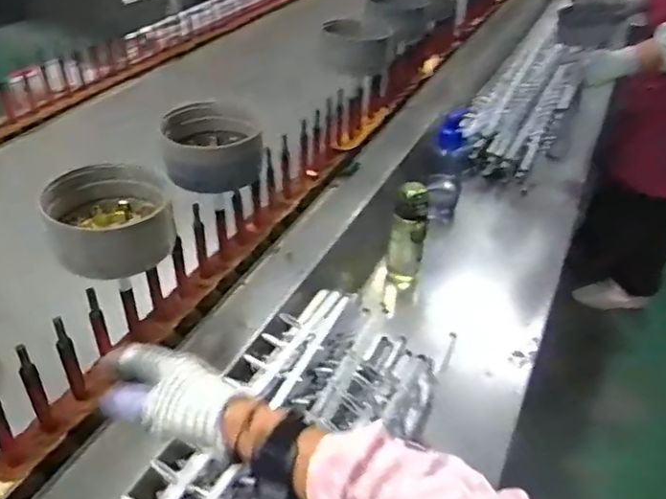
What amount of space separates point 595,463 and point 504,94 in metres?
1.23

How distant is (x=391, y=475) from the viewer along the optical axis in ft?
1.43

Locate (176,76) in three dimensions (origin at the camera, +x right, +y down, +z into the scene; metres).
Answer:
(-0.401, -0.445, 1.568)

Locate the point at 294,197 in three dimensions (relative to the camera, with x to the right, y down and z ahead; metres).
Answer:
(-0.071, -0.096, 1.127)

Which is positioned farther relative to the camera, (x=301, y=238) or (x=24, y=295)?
(x=24, y=295)

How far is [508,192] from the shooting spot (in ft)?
5.29

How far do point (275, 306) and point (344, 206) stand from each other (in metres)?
0.31

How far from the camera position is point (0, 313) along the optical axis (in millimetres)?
1257

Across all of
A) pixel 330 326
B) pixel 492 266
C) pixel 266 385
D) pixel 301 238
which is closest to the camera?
pixel 266 385

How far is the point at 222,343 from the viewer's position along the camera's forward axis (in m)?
0.89

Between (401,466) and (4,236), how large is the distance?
115.8cm

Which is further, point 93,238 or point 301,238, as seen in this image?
point 301,238

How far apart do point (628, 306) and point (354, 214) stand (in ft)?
5.51

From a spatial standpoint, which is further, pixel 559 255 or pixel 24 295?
pixel 559 255

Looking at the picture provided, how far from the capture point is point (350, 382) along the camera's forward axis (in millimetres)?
877

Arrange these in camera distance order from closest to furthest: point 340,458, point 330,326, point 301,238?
1. point 340,458
2. point 330,326
3. point 301,238

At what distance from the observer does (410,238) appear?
1.17 meters

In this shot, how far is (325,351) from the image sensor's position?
890 mm

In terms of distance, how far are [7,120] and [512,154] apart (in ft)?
3.96

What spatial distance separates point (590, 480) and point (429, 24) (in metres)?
1.56

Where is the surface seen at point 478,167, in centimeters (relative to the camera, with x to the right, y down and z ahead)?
(38.8, -22.0, 161.9)

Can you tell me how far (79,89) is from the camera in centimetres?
144.9

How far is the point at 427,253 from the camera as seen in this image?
184.6 cm
